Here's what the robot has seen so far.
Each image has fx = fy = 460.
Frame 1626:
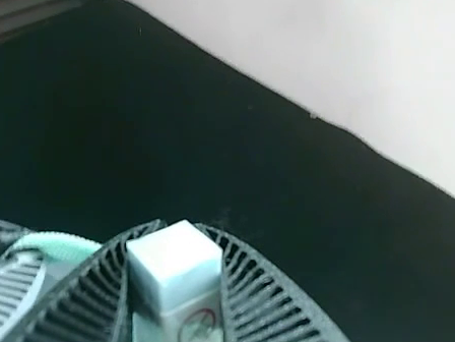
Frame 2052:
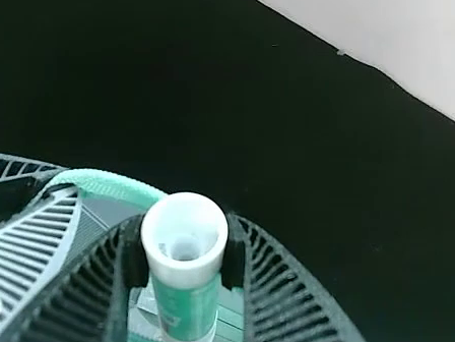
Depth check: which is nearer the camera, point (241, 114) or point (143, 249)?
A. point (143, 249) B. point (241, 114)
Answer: A
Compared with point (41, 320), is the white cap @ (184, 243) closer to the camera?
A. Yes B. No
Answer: B
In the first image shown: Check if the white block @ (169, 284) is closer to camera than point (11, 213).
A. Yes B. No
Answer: A
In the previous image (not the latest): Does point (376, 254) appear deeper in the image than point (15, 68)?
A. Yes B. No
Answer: B
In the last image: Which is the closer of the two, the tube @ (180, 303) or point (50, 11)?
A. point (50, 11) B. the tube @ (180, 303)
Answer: B
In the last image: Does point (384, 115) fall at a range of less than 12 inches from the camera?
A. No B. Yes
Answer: A
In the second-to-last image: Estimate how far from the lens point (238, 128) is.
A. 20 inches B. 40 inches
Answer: A
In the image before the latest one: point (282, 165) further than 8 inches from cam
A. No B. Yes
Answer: B
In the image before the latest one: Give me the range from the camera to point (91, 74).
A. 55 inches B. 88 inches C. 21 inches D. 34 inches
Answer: C
